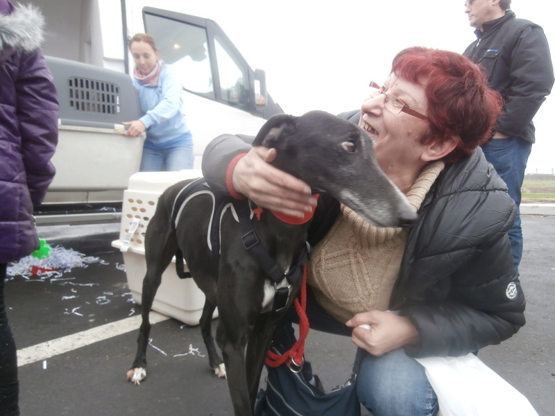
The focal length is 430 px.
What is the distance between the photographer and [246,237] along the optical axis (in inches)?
57.8

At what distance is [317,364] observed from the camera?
95.7 inches

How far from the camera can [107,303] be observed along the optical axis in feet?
10.6

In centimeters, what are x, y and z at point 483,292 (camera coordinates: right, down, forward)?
(70, 28, 145)

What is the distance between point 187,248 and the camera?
1.97 m

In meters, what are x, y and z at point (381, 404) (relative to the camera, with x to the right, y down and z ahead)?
(0.36, 0.68, 1.48)

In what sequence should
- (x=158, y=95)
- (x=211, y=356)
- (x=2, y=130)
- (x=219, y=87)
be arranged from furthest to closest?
(x=219, y=87) > (x=158, y=95) > (x=211, y=356) > (x=2, y=130)

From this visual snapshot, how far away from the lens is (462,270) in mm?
1468

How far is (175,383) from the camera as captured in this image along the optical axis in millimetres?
2176

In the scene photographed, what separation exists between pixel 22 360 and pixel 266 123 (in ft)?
6.39

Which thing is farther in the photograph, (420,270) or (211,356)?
(211,356)

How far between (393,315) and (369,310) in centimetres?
11

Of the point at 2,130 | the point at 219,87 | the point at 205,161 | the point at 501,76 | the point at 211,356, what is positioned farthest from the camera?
the point at 219,87

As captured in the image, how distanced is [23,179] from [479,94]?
163 centimetres

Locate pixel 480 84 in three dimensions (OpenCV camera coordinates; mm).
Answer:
(714, -436, 1511)

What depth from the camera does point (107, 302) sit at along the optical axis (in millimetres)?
3232

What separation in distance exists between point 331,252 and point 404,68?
2.35ft

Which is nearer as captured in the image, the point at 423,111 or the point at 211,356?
the point at 423,111

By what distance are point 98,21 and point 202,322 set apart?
9.94 feet

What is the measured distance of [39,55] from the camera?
1.61 m

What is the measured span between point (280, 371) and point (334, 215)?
2.29ft

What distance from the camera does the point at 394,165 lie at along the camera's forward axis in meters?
1.57

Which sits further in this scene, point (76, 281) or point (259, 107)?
point (259, 107)
